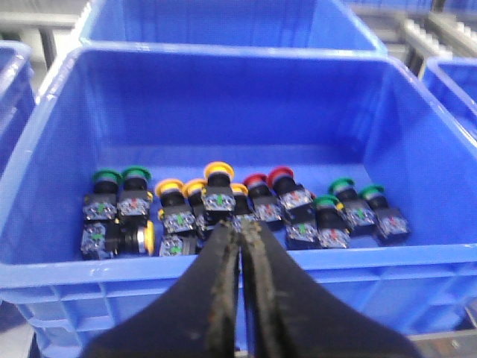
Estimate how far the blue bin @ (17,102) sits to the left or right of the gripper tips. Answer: It's 23.0 centimeters left.
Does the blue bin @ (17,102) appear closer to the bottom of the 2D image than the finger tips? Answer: No.
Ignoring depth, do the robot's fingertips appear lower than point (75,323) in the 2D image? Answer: No.
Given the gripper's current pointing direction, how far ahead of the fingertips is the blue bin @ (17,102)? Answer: The blue bin @ (17,102): 29.6 centimeters.
